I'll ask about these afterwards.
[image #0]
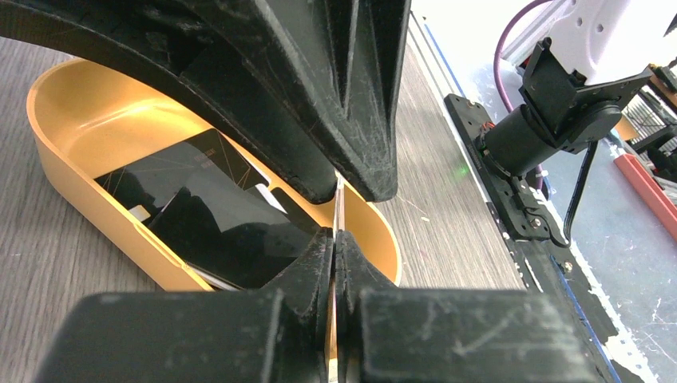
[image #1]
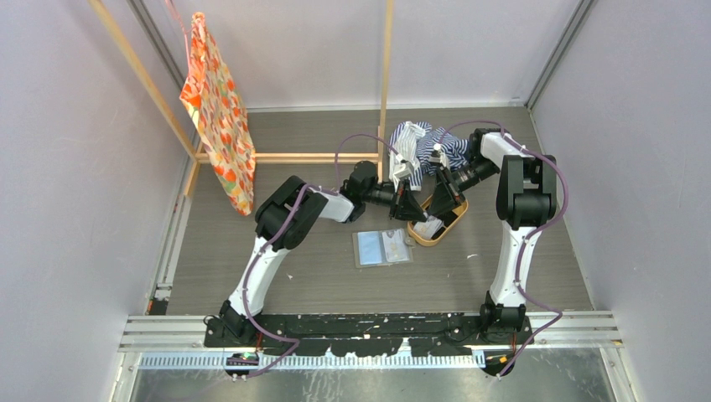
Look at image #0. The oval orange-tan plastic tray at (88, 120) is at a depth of 7.3 inches.
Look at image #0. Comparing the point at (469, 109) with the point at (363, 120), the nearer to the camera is the point at (363, 120).
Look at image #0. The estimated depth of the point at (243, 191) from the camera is 8.1 inches.
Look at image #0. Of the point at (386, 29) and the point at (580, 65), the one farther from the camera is the point at (580, 65).
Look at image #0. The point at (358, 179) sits 4.4 inches from the camera.
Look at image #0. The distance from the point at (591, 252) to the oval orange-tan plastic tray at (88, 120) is 19.5 inches.
